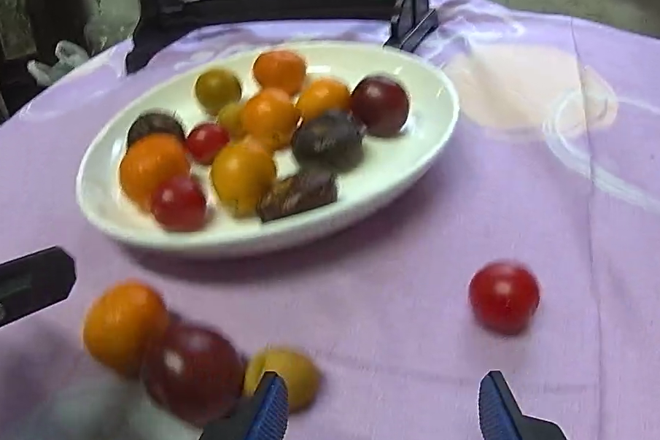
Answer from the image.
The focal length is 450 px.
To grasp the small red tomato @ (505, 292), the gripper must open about 3.0 cm.
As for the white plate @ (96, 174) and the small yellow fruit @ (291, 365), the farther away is the white plate.
